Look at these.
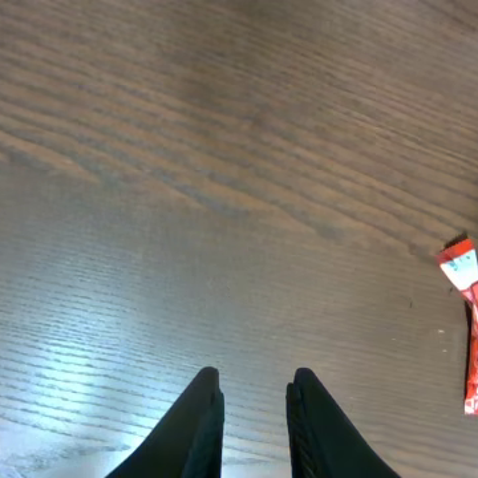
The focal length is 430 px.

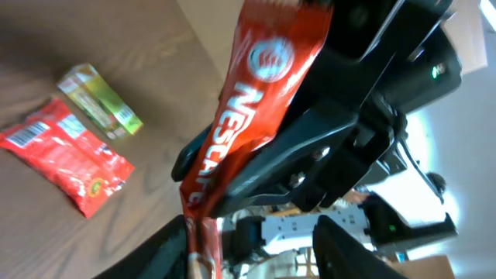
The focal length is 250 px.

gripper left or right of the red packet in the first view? left
